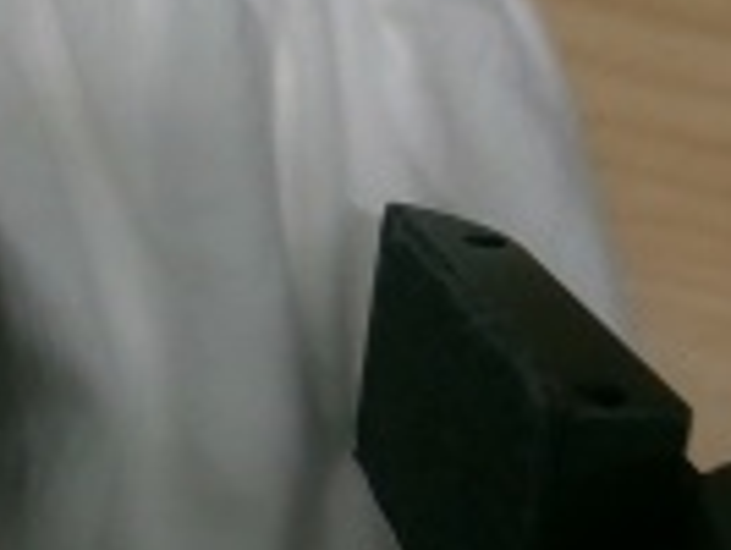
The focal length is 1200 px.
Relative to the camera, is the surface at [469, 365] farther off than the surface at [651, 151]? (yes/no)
No
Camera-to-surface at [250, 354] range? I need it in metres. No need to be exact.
I'd say 0.10 m.
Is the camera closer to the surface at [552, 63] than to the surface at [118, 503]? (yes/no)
No
